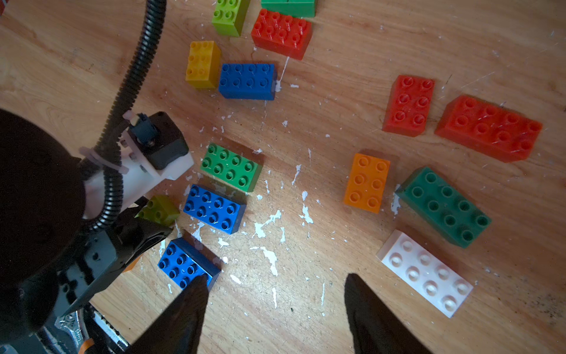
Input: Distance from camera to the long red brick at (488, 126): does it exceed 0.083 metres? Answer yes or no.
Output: yes
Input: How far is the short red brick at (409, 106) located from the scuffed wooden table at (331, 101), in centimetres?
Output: 7.6 centimetres
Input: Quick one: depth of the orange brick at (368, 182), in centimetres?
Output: 18.8 centimetres
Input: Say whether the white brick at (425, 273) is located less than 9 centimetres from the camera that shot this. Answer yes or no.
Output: no
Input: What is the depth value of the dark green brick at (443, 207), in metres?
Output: 0.172 metres
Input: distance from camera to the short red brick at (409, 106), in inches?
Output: 7.5 inches
